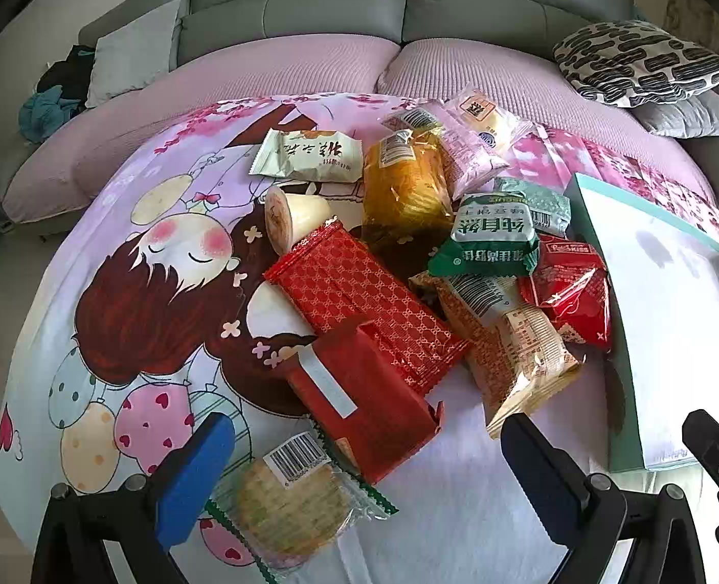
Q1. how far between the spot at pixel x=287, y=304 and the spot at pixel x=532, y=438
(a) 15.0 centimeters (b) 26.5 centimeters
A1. a

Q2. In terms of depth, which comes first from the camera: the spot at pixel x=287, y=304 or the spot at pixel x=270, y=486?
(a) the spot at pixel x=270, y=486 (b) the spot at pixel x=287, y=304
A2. a

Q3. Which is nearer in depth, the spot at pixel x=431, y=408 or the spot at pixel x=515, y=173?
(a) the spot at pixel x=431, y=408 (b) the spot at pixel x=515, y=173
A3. a

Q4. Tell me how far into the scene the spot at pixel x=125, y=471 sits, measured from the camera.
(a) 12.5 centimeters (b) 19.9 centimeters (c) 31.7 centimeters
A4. a

